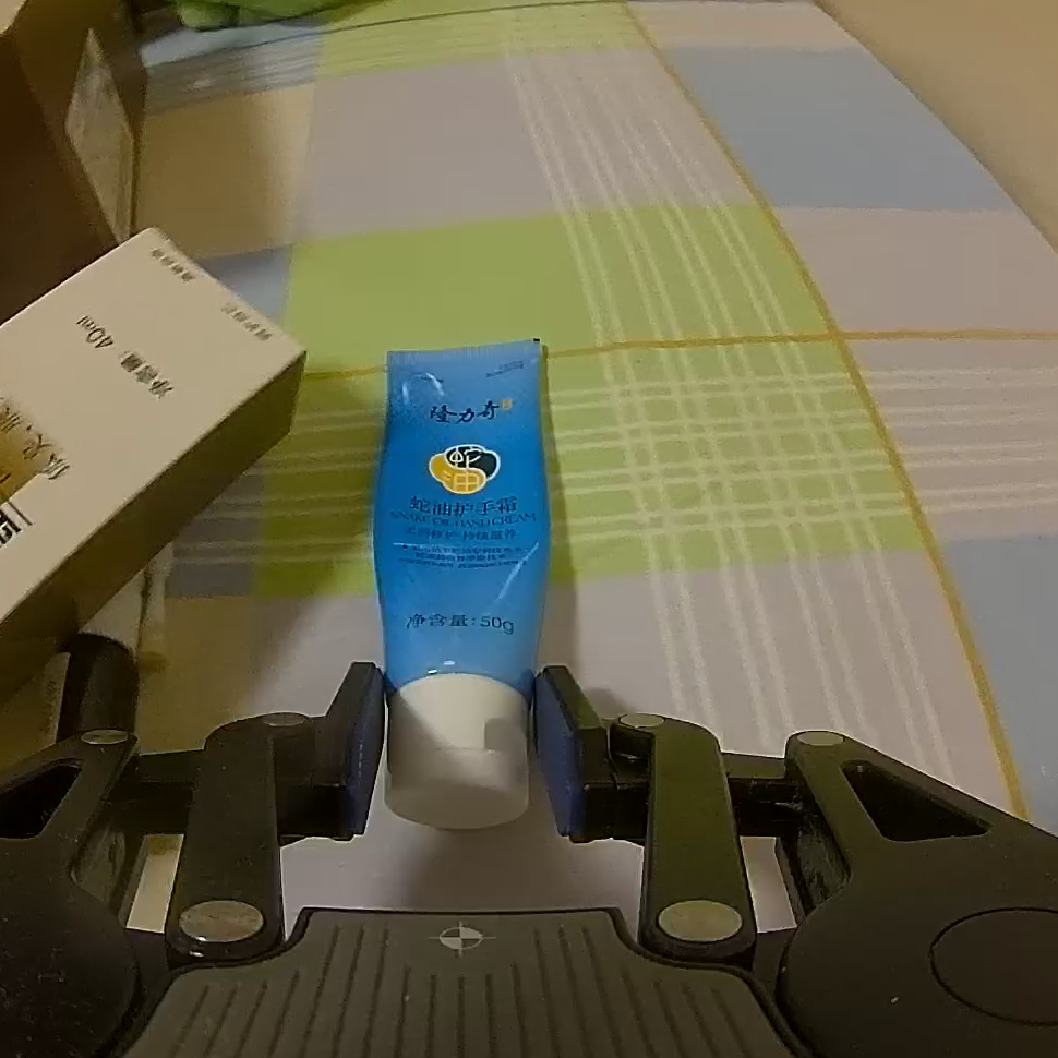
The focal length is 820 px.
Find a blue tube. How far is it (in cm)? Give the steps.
Position in the image: (464, 530)
Opposite edges: (377, 584), (545, 584)
Span in pixels = 545 - 377 = 168 px
Real span ≈ 3.1 cm
Distance = focal length * real span / span in pixels = 820 * 3.1 / 168 = 15.1 cm
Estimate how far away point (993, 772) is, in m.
0.151
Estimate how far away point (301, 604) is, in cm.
20.2
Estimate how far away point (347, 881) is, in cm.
15.9
